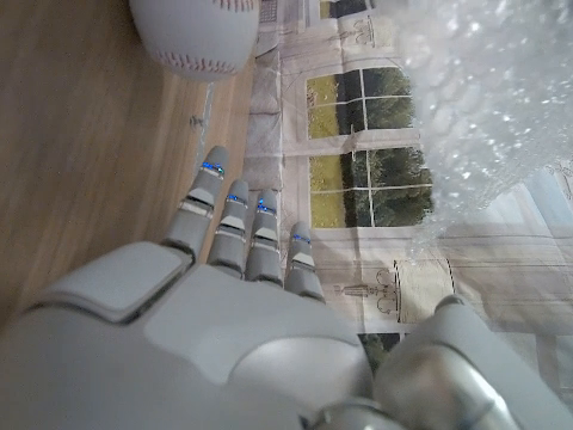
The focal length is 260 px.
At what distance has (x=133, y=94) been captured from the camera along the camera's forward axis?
162mm

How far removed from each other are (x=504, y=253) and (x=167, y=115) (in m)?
0.590

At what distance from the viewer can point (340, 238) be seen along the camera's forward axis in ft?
1.673

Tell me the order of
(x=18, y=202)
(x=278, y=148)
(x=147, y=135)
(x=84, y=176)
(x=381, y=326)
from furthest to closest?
(x=278, y=148) → (x=381, y=326) → (x=147, y=135) → (x=84, y=176) → (x=18, y=202)

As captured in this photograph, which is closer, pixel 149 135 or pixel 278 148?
pixel 149 135

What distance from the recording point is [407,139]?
532mm

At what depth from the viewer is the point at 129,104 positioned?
0.522 feet

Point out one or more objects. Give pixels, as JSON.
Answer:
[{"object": "white baseball", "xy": [195, 35]}, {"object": "bubble wrap", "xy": [516, 84]}]

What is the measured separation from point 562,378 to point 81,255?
0.735 meters

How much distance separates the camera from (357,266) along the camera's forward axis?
505 mm

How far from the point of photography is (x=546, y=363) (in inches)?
18.88

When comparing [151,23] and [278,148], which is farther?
[278,148]

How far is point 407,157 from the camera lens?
526 millimetres

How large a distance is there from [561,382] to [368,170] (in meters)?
0.491

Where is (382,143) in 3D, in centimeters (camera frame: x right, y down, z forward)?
(19.0, -12.9, 53.2)

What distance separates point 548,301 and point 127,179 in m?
0.677

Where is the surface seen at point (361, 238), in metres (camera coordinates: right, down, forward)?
(0.143, 0.042, 0.508)

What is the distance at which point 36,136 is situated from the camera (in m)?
0.101
